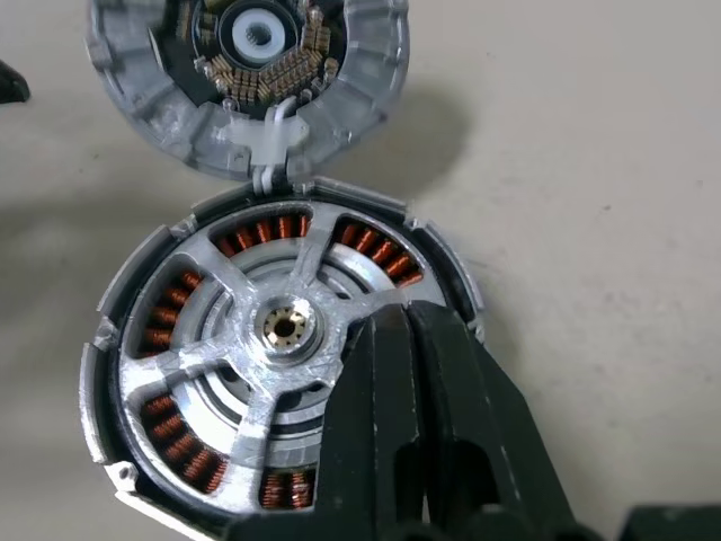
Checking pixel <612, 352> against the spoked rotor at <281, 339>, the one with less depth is the spoked rotor at <281, 339>.
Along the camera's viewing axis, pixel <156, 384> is 10.2 cm out.
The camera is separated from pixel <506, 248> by 15.1 cm.
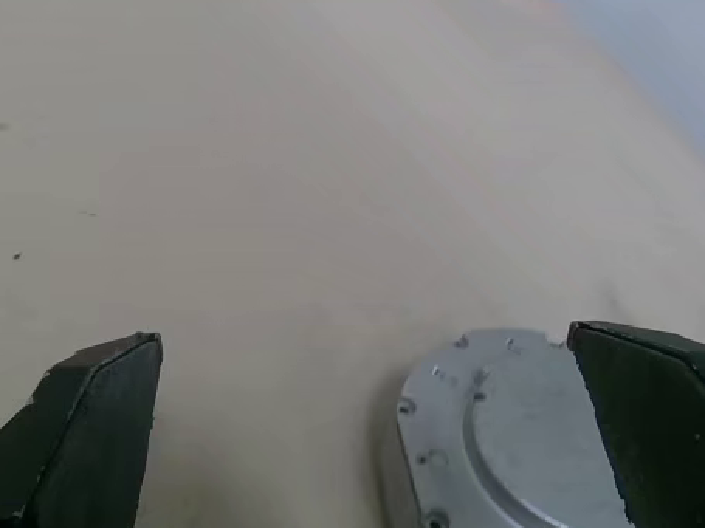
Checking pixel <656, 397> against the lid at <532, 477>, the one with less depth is pixel <656, 397>.
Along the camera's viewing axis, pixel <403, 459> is 16.9 cm out.
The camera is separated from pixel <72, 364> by 7.6 cm.
